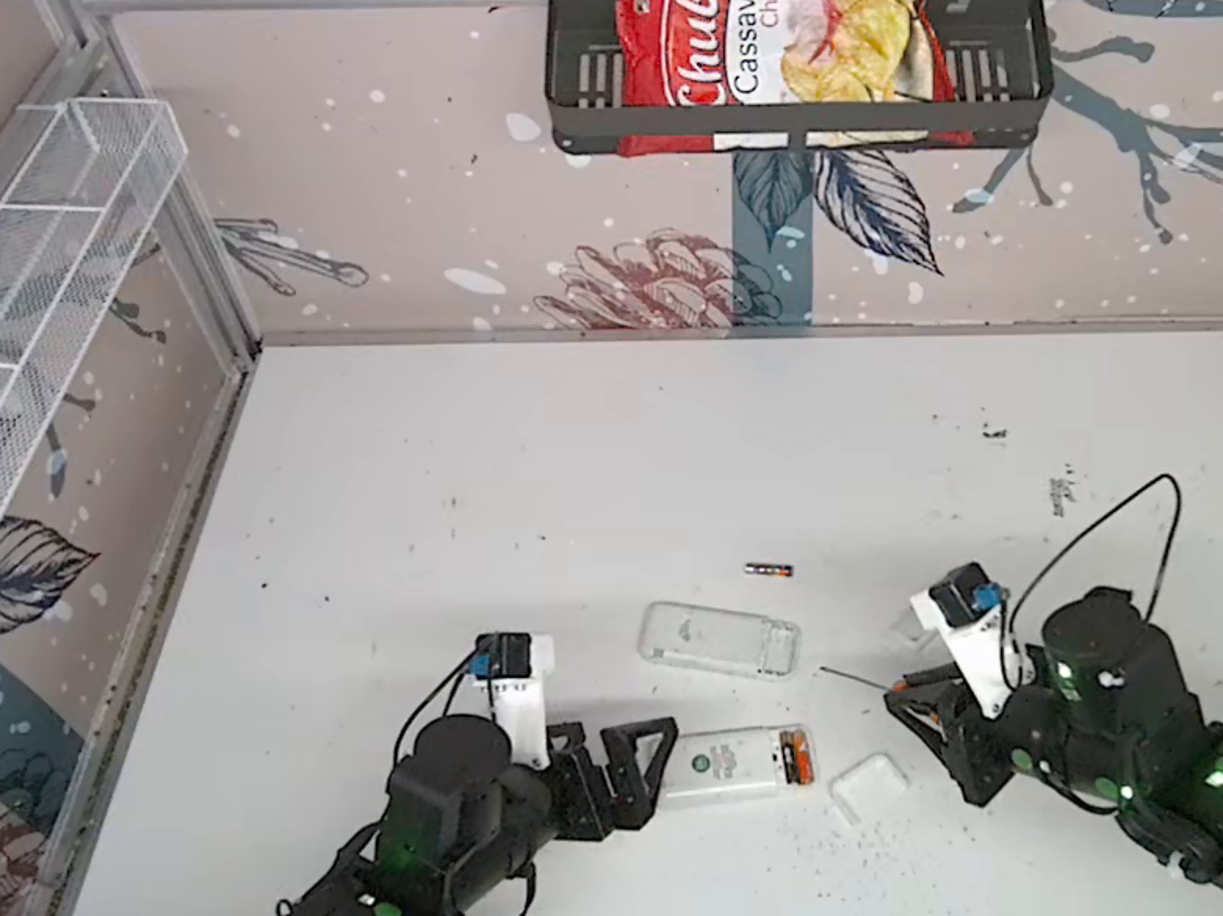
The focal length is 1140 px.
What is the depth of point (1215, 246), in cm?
120.4
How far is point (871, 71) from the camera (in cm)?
89.1
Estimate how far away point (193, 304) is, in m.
1.200
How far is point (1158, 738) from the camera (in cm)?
63.5
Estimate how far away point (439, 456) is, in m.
1.146
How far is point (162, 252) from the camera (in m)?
1.140
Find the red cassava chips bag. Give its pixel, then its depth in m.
(711, 14), 0.883 m
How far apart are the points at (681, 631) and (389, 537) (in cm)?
30.3
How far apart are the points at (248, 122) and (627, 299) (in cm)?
41.3
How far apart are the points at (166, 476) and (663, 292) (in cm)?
54.3
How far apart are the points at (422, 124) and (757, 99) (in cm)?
37.2
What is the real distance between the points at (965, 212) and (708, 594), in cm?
48.1
